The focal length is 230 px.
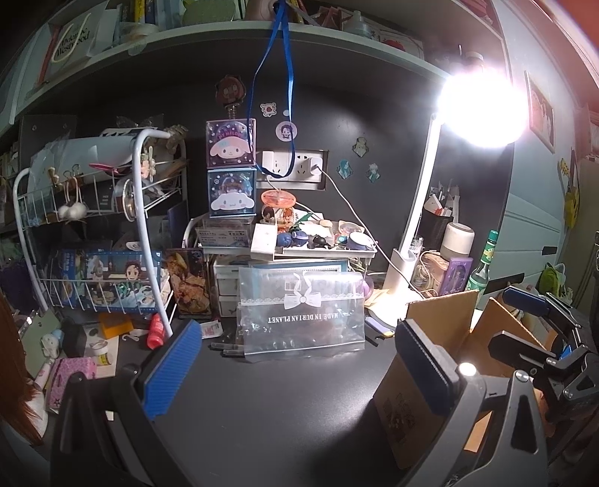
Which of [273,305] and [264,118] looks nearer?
[273,305]

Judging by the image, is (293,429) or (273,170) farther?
(273,170)

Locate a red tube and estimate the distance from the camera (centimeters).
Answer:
[155, 332], 34.3 centimeters

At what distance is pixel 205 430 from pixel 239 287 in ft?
0.778

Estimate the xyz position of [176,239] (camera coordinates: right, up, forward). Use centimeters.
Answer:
(-25.4, 3.0, 42.8)

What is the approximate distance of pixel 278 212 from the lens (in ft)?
1.432

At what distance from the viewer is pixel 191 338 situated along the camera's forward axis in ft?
0.314

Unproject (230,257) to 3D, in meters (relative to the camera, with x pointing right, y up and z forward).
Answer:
(-0.127, -0.008, 0.416)

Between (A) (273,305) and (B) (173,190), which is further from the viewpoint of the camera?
(B) (173,190)

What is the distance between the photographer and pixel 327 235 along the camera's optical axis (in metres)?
0.451

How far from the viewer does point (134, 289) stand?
328 mm

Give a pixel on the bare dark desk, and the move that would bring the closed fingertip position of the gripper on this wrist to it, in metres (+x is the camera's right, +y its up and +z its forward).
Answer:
(281, 405), offset (-0.026, -0.188, 0.154)

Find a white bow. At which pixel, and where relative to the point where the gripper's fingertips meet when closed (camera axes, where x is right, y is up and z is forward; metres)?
(293,303), offset (-0.009, -0.050, 0.255)

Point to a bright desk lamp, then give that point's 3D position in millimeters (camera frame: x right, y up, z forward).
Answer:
[412, 232], at (253, 46, 467)

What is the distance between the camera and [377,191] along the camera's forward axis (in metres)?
0.574

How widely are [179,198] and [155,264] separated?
0.198 metres

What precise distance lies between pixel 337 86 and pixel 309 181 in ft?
0.844

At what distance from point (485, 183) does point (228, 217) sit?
2.140ft

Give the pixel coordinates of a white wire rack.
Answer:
[94, 232]

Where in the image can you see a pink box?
[61,372]

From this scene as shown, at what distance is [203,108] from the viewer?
415mm

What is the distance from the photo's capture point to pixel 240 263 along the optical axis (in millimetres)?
414

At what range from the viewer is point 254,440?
22.5 centimetres
